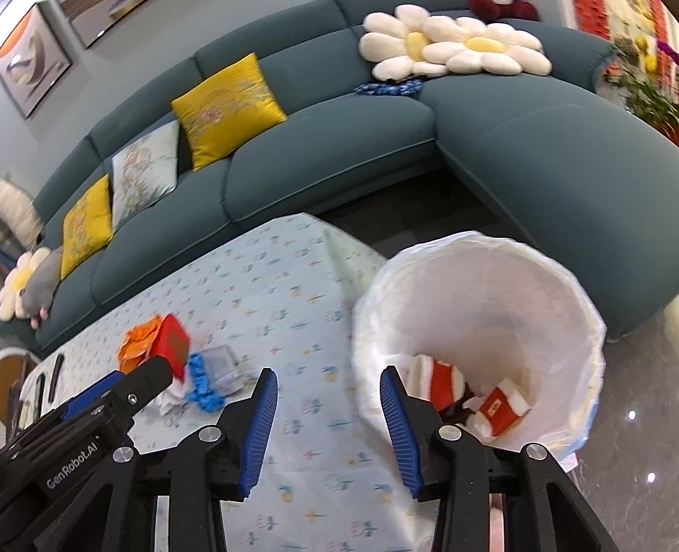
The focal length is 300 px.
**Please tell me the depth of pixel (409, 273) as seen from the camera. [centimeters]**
About 32.8 cm.

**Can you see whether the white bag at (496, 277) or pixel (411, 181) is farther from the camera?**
Farther: pixel (411, 181)

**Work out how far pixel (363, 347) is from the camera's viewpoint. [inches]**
I'd say 10.9 in.

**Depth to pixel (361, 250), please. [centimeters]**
I'd estimate 57.1 cm.

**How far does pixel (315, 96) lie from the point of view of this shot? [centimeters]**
It's about 113.1 cm away.

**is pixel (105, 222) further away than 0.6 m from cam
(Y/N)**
Y

